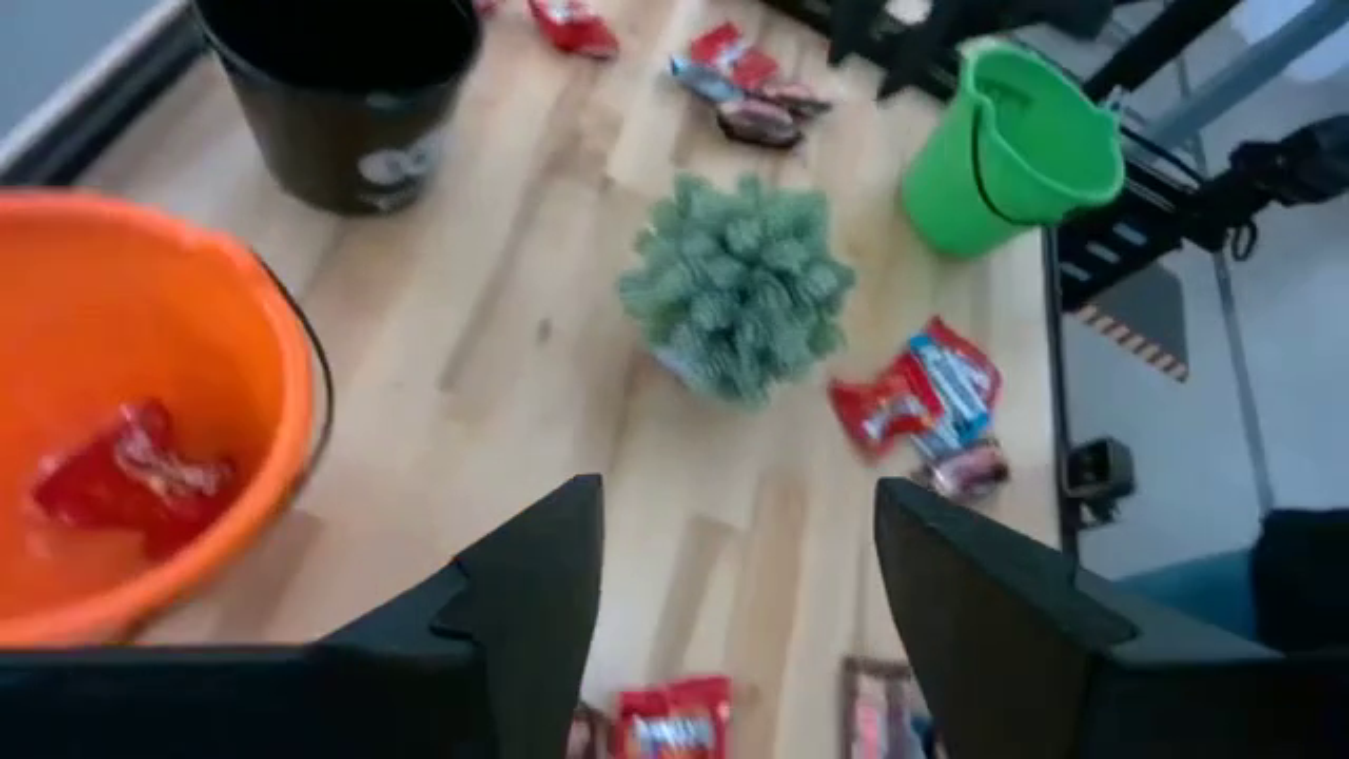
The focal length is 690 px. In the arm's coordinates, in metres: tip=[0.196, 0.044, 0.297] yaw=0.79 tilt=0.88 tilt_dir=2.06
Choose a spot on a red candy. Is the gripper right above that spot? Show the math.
Red candy: pixel (123, 469)
Going straight down, the gripper lands at: (509, 671)
Offset right in the picture ≈ -0.193 m
Offset up in the picture ≈ 0.079 m
Picture right, in the arm's axes = (cos(yaw), sin(yaw)) = (cos(0.79), sin(0.79)) = (0.704, 0.710)
Picture up, in the arm's axes = (-sin(yaw), cos(yaw)) = (-0.710, 0.704)
Move = offset right × picture right + offset up × picture up = -0.193 × (0.704, 0.710) + 0.079 × (-0.710, 0.704) = (-0.192, -0.081) m
New position = tip + move = (0.196, 0.044) + (-0.192, -0.081) = (0.004, -0.037) m
Length of the move = √((-0.192)² + (-0.081)²) = 0.208 m
Lined up (within 0.02 m)? 0.208 ≥ 0.02, so no
